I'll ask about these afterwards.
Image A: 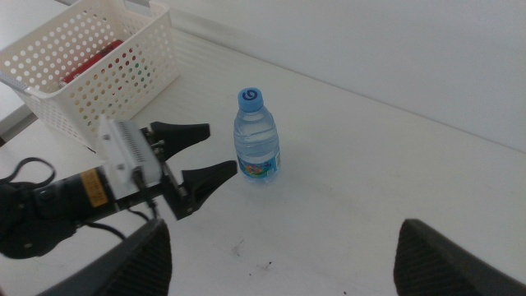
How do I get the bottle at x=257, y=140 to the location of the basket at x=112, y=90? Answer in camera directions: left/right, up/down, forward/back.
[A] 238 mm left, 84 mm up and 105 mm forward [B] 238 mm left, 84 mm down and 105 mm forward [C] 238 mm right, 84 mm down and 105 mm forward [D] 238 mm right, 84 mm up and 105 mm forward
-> A
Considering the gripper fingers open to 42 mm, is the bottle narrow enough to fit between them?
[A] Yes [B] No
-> B
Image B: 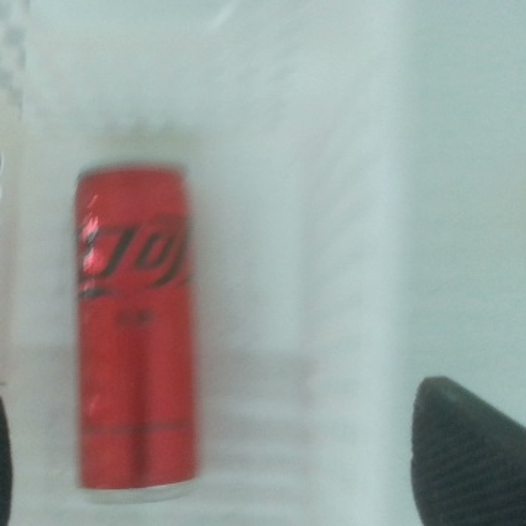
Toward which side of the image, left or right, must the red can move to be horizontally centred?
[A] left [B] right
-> B
